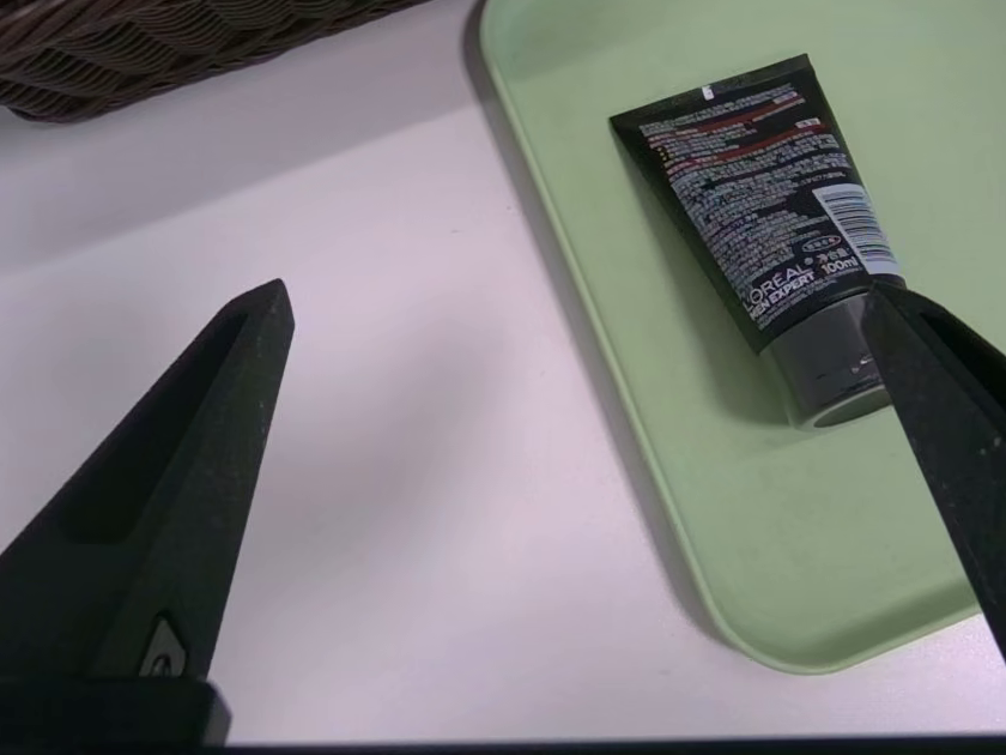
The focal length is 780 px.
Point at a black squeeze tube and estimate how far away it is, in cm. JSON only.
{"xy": [738, 145], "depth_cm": 26.8}
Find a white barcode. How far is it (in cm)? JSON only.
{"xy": [843, 199], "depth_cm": 24.3}
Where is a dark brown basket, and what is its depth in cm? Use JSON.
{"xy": [46, 4], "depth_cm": 19.5}
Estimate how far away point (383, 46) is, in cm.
30.1
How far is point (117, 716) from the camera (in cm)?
5.8
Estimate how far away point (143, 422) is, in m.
0.090
